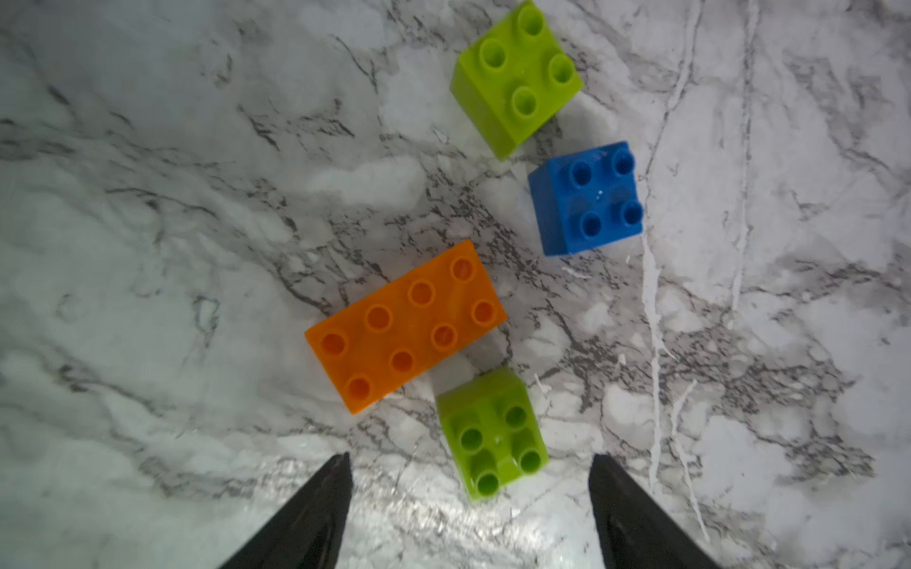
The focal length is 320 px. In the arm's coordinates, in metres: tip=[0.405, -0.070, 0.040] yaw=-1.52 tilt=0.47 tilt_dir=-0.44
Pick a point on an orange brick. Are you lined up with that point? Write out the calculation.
Orange brick: at (404, 325)
Going straight down, the gripper lands at: (459, 452)
Error right in the image ≈ -0.016 m
Error up in the image ≈ 0.039 m
Image right, in the arm's axes = (cos(yaw), sin(yaw)) = (cos(-1.52), sin(-1.52)) = (0.051, -0.999)
Image up, in the arm's axes = (-sin(yaw), cos(yaw)) = (0.999, 0.051)
Move = error right * image right + error up * image up = -0.016 * (0.051, -0.999) + 0.039 * (0.999, 0.051) = (0.038, 0.018) m
Target = tip + move = (0.405, -0.070) + (0.038, 0.018) = (0.443, -0.052) m
Length of the move = sqrt(0.038^2 + 0.018^2) = 0.042 m
Lined up (within 0.02 m)? 0.042 >= 0.02, so no
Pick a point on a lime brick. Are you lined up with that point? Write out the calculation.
Lime brick: at (493, 433)
Going straight down, the gripper lands at: (459, 452)
Error right in the image ≈ 0.012 m
Error up in the image ≈ 0.004 m
Image right, in the arm's axes = (cos(yaw), sin(yaw)) = (cos(-1.52), sin(-1.52)) = (0.051, -0.999)
Image up, in the arm's axes = (-sin(yaw), cos(yaw)) = (0.999, 0.051)
Move = error right * image right + error up * image up = 0.012 * (0.051, -0.999) + 0.004 * (0.999, 0.051) = (0.005, -0.012) m
Target = tip + move = (0.405, -0.070) + (0.005, -0.012) = (0.410, -0.082) m
Length of the move = sqrt(0.005^2 + (-0.012)^2) = 0.013 m
Lined up (within 0.02 m)? 0.013 < 0.02, so yes
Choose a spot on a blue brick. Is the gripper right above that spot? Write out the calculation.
Blue brick: at (587, 197)
Going straight down, the gripper lands at: (459, 452)
Error right in the image ≈ 0.046 m
Error up in the image ≈ 0.080 m
Image right, in the arm's axes = (cos(yaw), sin(yaw)) = (cos(-1.52), sin(-1.52)) = (0.051, -0.999)
Image up, in the arm's axes = (-sin(yaw), cos(yaw)) = (0.999, 0.051)
Move = error right * image right + error up * image up = 0.046 * (0.051, -0.999) + 0.080 * (0.999, 0.051) = (0.082, -0.042) m
Target = tip + move = (0.405, -0.070) + (0.082, -0.042) = (0.487, -0.112) m
Length of the move = sqrt(0.082^2 + (-0.042)^2) = 0.092 m
Lined up (within 0.02 m)? 0.092 >= 0.02, so no
